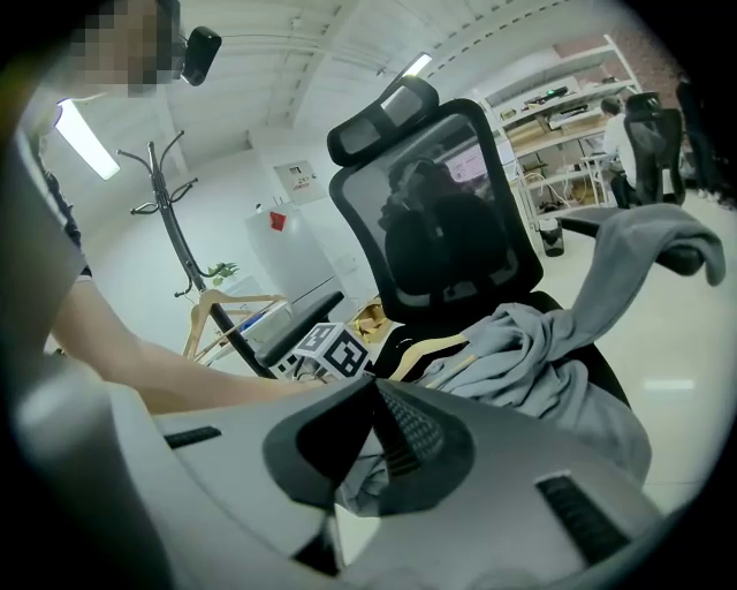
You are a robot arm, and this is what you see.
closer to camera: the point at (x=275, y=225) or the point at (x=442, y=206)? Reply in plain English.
From the camera's viewpoint, the closer of the point at (x=275, y=225) and the point at (x=442, y=206) is the point at (x=442, y=206).
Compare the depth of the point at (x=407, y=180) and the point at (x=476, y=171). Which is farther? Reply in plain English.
Of the point at (x=407, y=180) and the point at (x=476, y=171), the one farther from the camera is the point at (x=407, y=180).
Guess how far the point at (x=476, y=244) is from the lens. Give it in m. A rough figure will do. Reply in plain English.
Measured from the camera, the point at (x=476, y=244) is 0.40 m away.
